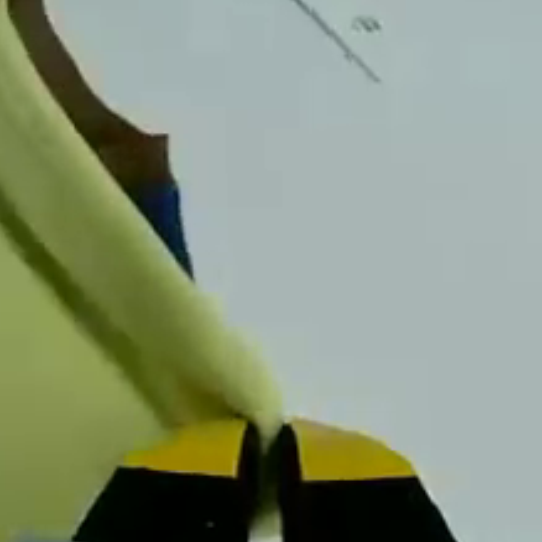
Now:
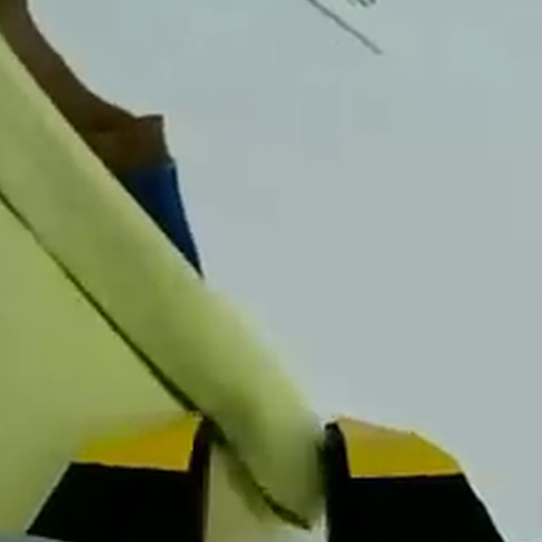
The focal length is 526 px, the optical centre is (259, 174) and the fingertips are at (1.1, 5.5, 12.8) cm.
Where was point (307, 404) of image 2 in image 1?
[283, 413]
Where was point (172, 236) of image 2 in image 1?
[169, 256]
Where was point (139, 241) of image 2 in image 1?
[141, 265]
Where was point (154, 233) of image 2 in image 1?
[156, 259]
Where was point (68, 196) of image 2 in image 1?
[76, 212]
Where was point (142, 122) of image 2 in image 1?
[149, 140]
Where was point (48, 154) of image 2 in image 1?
[57, 165]
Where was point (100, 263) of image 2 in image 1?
[101, 281]
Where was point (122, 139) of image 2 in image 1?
[130, 156]
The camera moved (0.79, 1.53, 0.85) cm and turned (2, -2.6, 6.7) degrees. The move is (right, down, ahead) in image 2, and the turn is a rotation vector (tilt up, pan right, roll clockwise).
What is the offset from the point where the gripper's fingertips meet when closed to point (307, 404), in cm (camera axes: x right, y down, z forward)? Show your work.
Same point in image 1: (283, 413)
Lens distortion: too large to triangulate
Estimated depth ≈ 14.1 cm
Right of the camera ≈ 1.4 cm
Down from the camera ≈ 6.6 cm
From the fingertips = (right, down, depth) - fingertips = (1.4, 6.6, 14.1) - (1.1, 5.5, 12.8) = (0.3, 1.1, 1.3) cm
Between the fingers? maybe
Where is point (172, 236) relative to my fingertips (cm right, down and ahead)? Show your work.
Same point in image 1: (169, 256)
Lens distortion: small
With the camera's turn undone = (169, 256) rotated by (-2, 2.6, -6.7) degrees = (204, 283)
Disparity in y = 283 - 236 = 47 px
Pixels from centre = 283 - 174 = 109 px
Depth = (focal length * move down - pixels from centre * move ahead) / disparity = (526 * 1.53 - 109 * 0.85) / 47 = (804.78 - 92.65) / 47 = 712.13 / 47 = 15.2 cm
Right of the camera = (x - centre x) * depth / focal length = (172 - 259) * 15.2 / 526 = -2.5 cm
Down from the camera = (y - centre y) * depth / focal length = (236 - 174) * 15.2 / 526 = 1.8 cm
From the fingertips = (right, down, depth) - fingertips = (-2.5, 1.8, 15.2) - (1.1, 5.5, 12.8) = (-3.6, -3.7, 2.4) cm
Between the fingers? no
